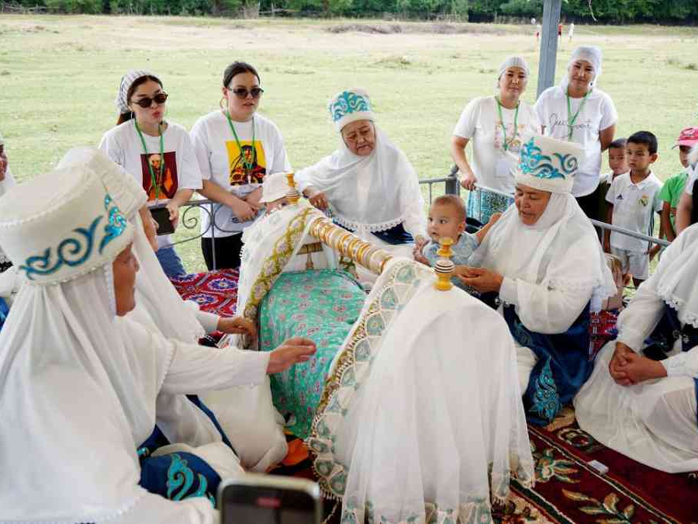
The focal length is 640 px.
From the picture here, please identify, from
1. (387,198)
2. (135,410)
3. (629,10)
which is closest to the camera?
(135,410)

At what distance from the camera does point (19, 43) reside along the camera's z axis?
8.23 metres

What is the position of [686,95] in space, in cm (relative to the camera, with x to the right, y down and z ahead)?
(648, -320, 1185)

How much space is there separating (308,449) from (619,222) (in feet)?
11.7

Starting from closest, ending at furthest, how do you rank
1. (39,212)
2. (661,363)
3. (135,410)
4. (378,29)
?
1. (39,212)
2. (135,410)
3. (661,363)
4. (378,29)

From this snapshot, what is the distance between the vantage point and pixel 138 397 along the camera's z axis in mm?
2060

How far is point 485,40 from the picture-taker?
9516 mm

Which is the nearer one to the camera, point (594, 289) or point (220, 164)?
point (594, 289)

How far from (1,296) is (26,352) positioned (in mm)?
1907

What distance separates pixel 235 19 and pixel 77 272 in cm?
731

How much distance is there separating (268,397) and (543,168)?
178 cm

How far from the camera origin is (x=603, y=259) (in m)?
3.36

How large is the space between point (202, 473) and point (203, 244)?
3.58m

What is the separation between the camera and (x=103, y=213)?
185 centimetres

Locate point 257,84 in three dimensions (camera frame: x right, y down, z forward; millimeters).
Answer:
(-669, -1301, 4718)

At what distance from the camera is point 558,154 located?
315 centimetres

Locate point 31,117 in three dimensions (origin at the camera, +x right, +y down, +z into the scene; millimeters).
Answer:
(-4407, -2008, 9155)

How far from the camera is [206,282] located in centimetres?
551

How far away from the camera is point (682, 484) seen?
2845mm

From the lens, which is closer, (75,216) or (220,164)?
(75,216)

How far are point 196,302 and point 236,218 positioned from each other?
2.42ft

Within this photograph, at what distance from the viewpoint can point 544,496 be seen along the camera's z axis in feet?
9.15

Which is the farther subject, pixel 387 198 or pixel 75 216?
pixel 387 198
